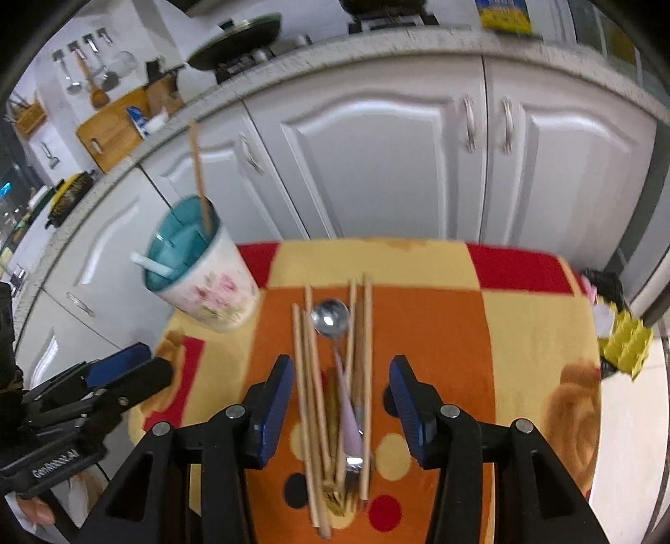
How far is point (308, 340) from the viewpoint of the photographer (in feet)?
0.888

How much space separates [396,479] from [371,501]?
3.0 cm

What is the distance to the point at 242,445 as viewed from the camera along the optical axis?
6.8 centimetres

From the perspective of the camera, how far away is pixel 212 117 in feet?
1.354

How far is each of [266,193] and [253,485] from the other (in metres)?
0.605

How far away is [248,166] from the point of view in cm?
52.8

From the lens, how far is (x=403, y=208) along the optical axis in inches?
21.35

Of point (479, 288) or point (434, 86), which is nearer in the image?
point (479, 288)

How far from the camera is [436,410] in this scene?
82mm

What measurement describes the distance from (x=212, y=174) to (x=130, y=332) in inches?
20.78

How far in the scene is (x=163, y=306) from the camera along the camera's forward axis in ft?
2.368

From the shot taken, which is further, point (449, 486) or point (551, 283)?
point (551, 283)

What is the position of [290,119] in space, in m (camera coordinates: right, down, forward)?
(-0.092, -0.347, 0.411)

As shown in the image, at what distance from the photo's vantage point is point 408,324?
0.830 ft

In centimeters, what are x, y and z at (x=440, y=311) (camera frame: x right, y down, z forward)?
(10.5, 1.5, 25.0)

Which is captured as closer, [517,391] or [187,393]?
[517,391]

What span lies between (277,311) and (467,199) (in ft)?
1.463
